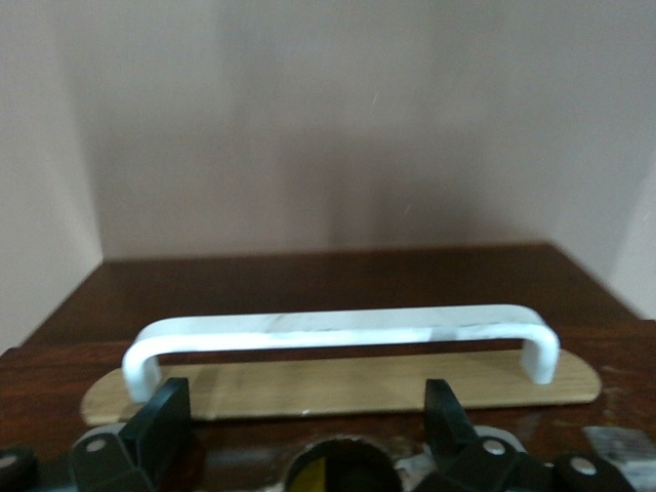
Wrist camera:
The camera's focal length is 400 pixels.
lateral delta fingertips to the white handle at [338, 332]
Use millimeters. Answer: right: 13 mm
